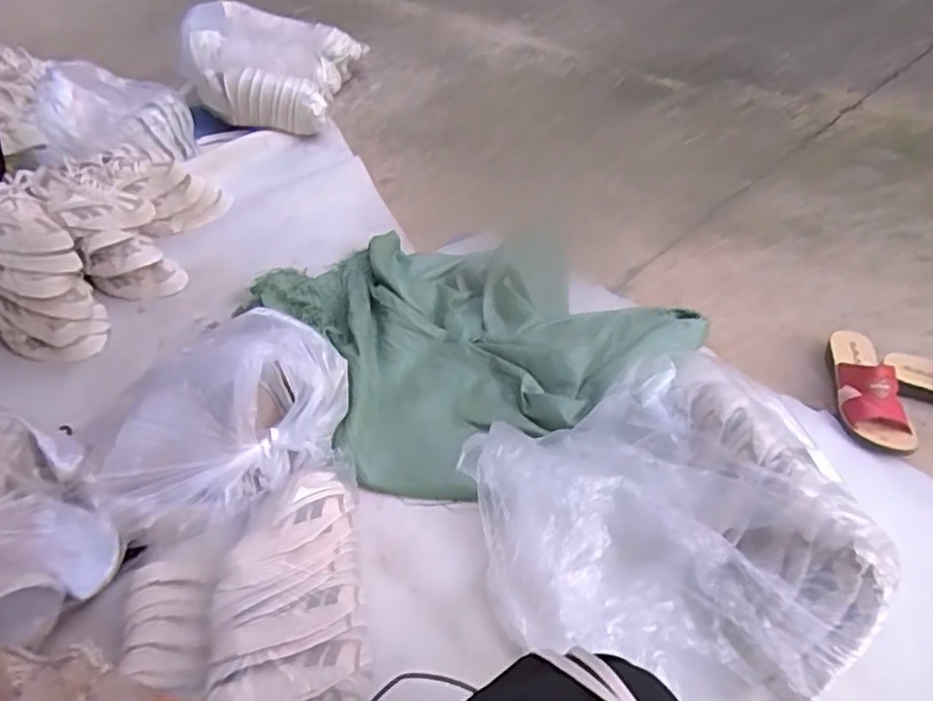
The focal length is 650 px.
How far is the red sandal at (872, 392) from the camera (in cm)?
100.2
